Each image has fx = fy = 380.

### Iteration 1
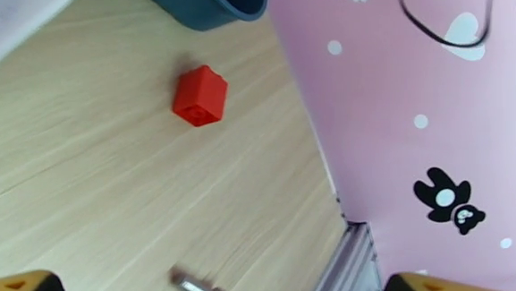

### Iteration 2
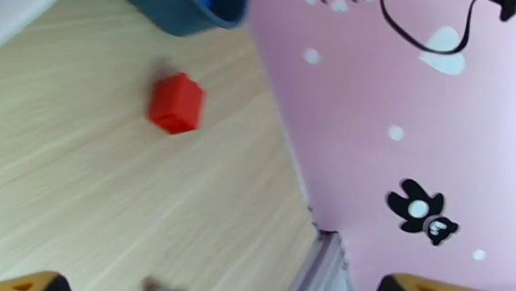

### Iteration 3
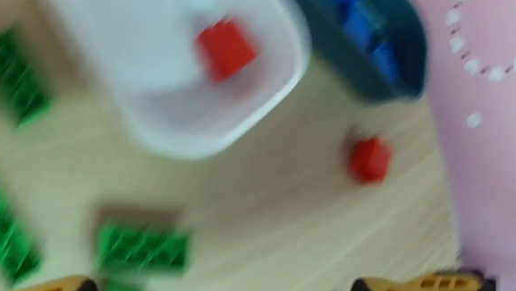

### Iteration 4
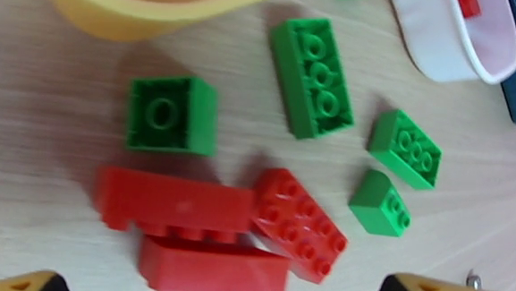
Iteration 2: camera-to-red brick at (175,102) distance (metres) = 0.300
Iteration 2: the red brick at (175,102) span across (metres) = 0.042
